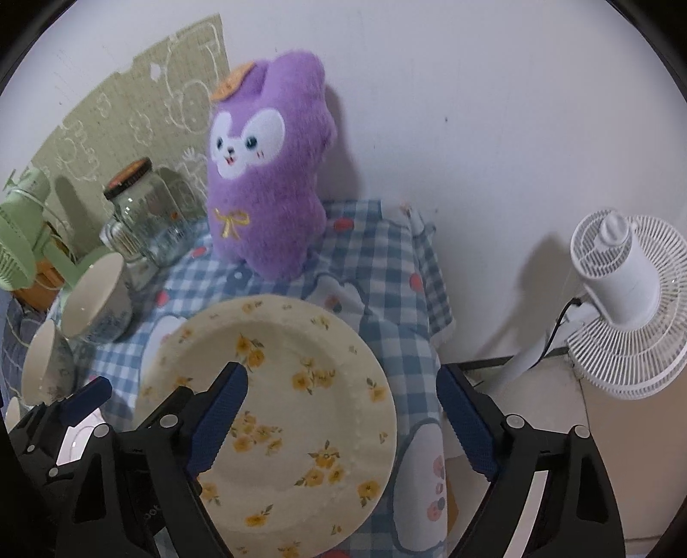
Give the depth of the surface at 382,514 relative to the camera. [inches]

Looks like 5.2 inches.

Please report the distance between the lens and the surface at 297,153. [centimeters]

That's 18.6 centimeters.

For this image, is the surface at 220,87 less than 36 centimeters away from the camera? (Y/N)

Y

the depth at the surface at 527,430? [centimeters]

Roughly 5.9 centimeters from the viewpoint.

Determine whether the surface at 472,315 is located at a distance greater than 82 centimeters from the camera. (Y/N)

N

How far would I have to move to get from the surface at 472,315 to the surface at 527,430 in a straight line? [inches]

roughly 21.8 inches

